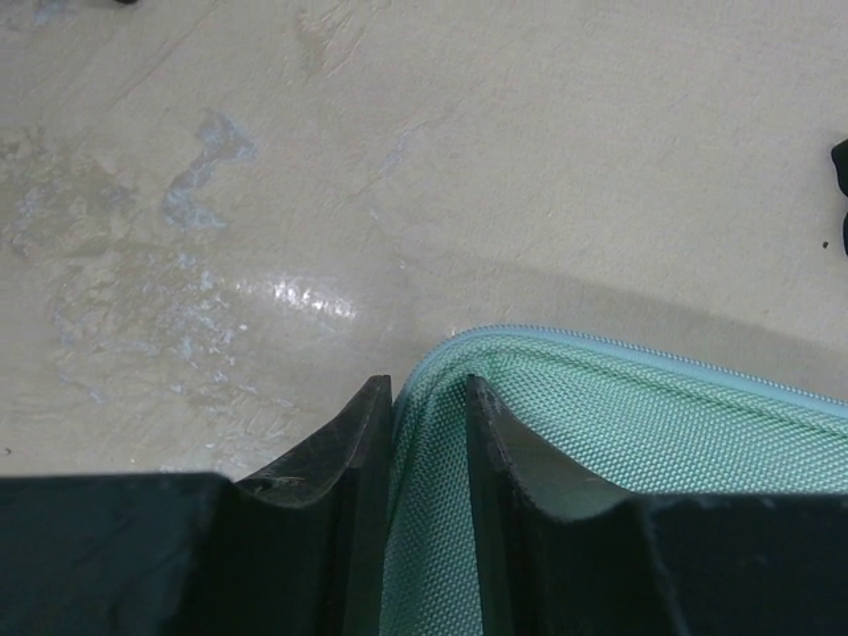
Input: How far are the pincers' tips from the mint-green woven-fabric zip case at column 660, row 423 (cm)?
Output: From the end effector fingertips to the mint-green woven-fabric zip case it is 7.2 cm.
